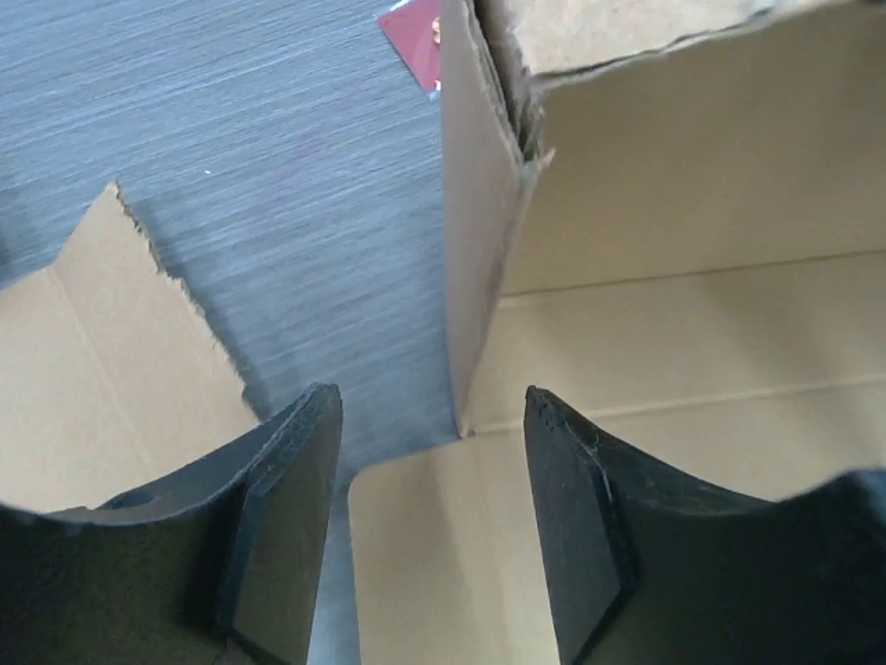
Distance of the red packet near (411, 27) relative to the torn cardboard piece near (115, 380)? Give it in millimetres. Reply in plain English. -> The estimated distance from the red packet near (411, 27) to the torn cardboard piece near (115, 380) is 234mm.
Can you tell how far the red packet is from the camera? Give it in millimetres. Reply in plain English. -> The z-distance from the camera to the red packet is 296mm.
